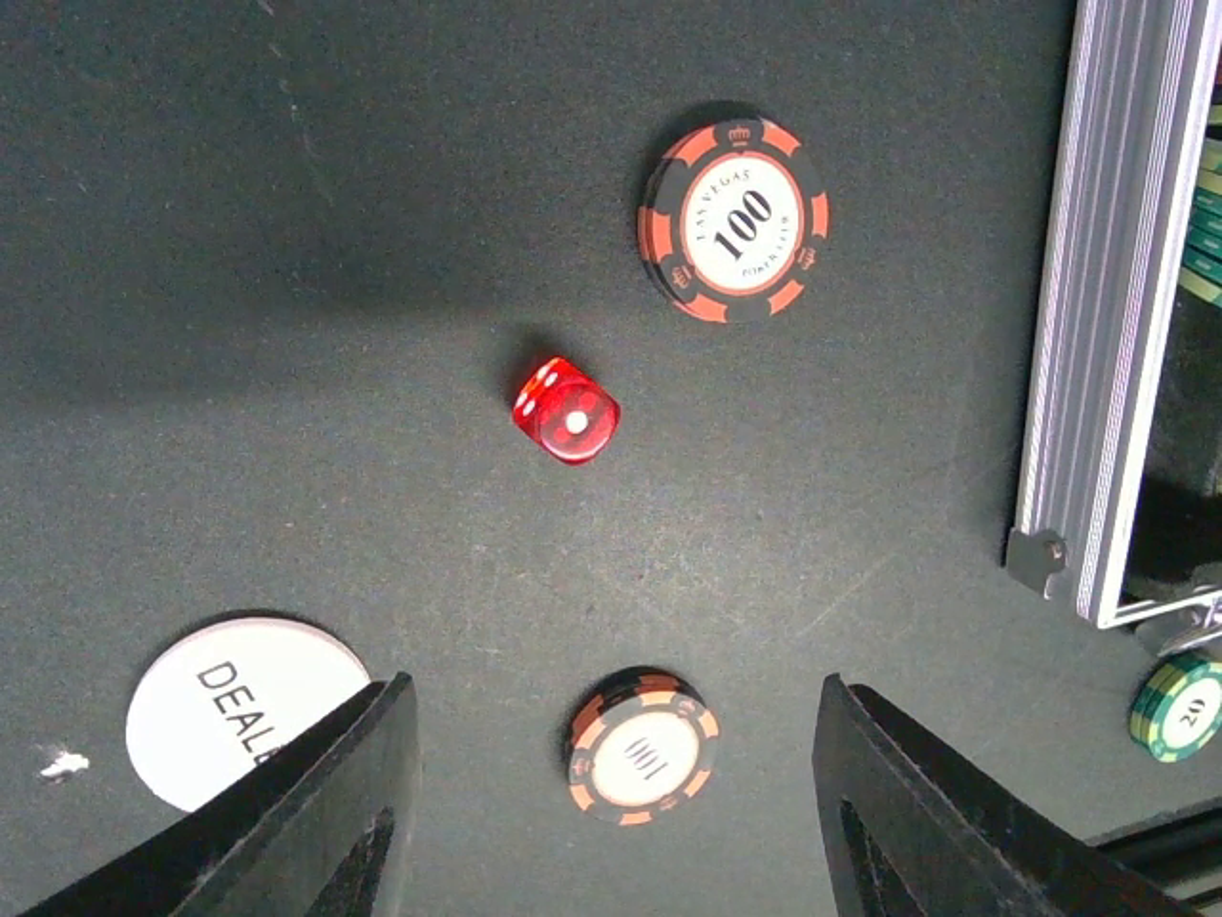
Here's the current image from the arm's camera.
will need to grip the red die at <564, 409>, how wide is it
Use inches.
0.8 inches.
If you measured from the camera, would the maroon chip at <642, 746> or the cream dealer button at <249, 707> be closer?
The cream dealer button.
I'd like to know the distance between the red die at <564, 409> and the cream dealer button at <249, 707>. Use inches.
3.5 inches.
